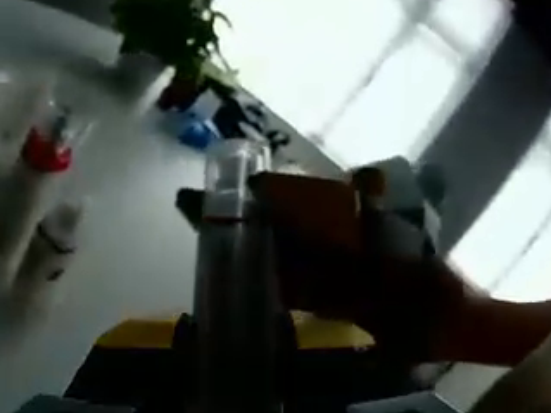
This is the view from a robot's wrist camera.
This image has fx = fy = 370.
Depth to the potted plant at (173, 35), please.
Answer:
approximately 0.89 m
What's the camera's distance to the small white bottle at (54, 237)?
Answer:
approximately 0.22 m
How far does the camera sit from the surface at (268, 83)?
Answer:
approximately 2.24 m
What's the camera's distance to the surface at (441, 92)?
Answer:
approximately 2.09 m
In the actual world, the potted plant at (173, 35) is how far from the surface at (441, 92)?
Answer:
approximately 1.83 m
